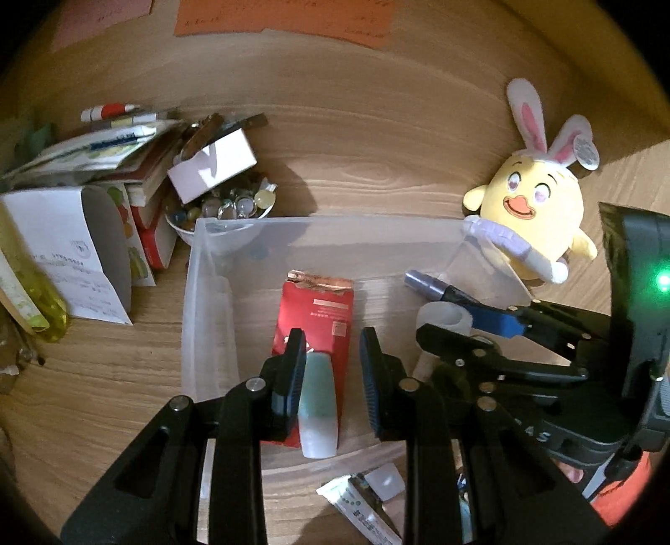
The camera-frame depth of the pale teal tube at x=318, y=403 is 147 mm.
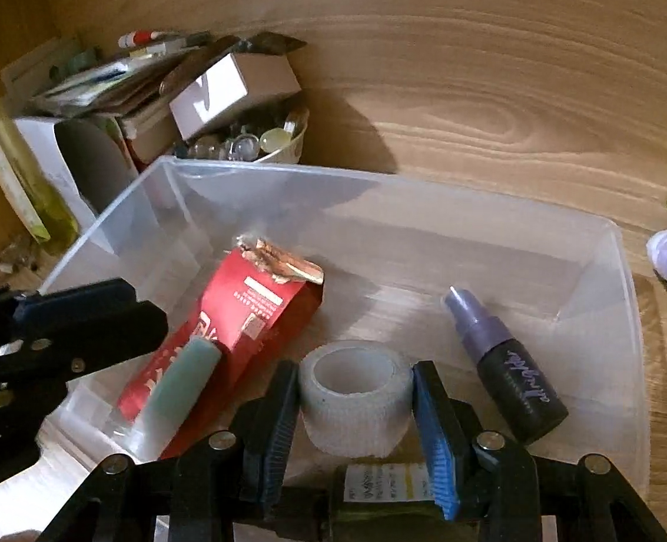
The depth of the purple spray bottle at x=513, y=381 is 134 mm.
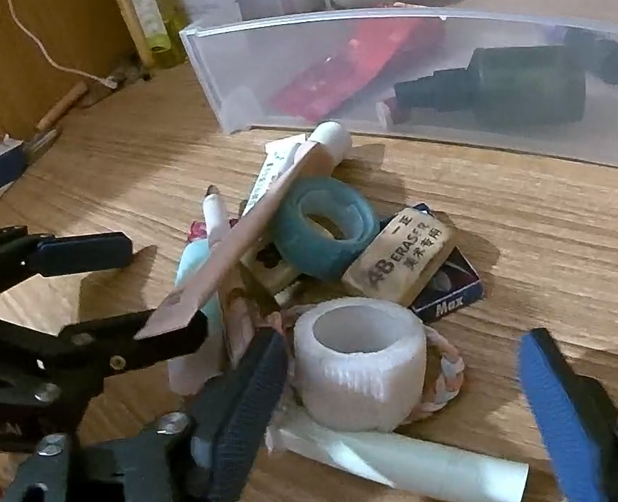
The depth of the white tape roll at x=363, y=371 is 111 mm.
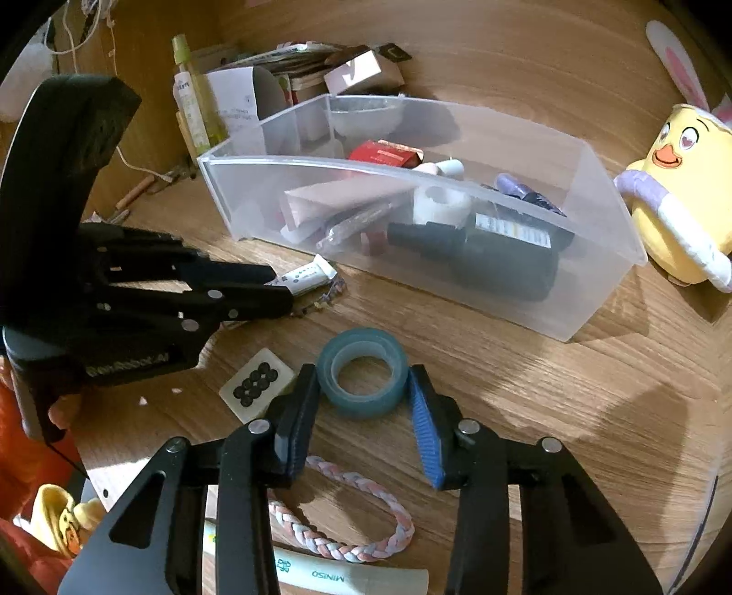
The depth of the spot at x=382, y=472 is 105 mm.
